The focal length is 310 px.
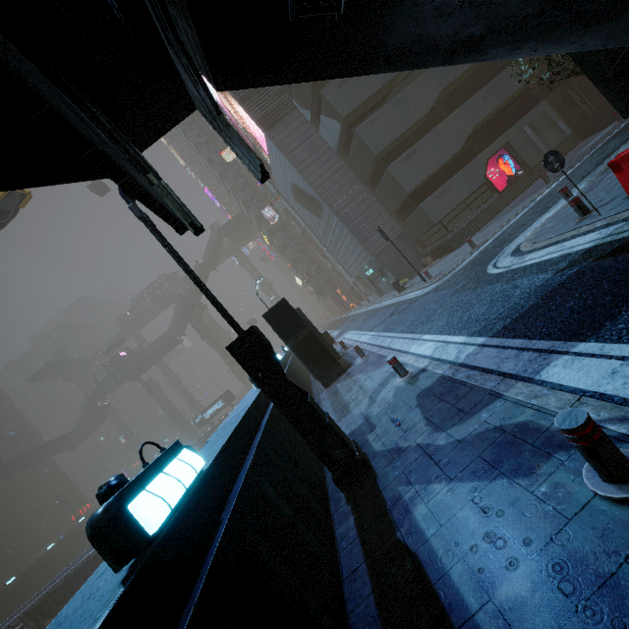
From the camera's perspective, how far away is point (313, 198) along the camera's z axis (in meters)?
24.5

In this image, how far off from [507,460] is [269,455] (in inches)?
115

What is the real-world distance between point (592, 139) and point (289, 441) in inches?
905

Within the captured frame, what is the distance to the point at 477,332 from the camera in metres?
6.64

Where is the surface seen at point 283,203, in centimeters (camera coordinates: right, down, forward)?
(-406, -1450, 4125)

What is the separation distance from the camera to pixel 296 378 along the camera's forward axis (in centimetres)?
1277

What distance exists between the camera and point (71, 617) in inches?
80.1

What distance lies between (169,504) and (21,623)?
37.9 m

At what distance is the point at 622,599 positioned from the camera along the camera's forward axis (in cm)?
187

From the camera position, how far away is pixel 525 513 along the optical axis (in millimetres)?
2709

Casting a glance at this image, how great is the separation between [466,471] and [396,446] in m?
1.62

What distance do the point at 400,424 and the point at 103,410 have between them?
228ft

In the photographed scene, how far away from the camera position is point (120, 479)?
7.45 feet

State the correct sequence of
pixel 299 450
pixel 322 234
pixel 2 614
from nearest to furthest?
pixel 299 450, pixel 322 234, pixel 2 614

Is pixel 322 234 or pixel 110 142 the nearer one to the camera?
pixel 110 142

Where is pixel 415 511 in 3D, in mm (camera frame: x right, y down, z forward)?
(1166, 2281, 3641)

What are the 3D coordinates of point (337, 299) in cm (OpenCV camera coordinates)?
(359, -237, 4894)

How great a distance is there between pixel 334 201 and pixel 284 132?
629cm

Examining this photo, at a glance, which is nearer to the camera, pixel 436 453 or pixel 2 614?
pixel 436 453

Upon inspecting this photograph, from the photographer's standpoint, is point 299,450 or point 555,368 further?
point 299,450

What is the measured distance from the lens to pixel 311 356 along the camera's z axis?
12531 mm

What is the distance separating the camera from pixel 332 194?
22.8m

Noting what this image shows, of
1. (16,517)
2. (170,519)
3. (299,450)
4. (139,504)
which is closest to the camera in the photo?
(139,504)
